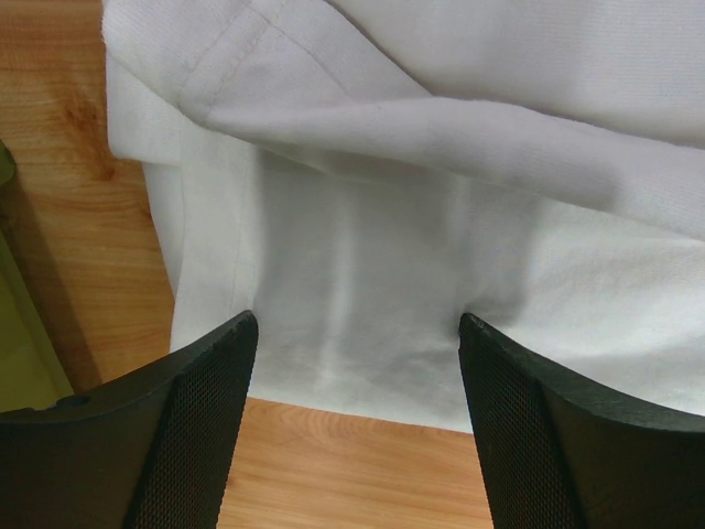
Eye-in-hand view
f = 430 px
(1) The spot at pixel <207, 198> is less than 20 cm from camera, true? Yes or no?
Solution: yes
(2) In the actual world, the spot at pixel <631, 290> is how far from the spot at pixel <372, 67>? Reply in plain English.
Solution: 9.9 cm or so.
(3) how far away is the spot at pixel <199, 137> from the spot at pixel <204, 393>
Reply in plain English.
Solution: Roughly 7.4 cm.
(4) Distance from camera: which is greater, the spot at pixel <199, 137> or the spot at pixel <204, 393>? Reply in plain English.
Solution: The spot at pixel <199, 137> is farther.
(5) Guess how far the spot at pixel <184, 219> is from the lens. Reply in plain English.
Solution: It's about 14.0 cm away.
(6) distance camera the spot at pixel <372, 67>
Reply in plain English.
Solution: Roughly 11.1 cm from the viewpoint.
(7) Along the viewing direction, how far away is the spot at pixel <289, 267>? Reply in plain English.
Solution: Somewhere near 14.1 cm.
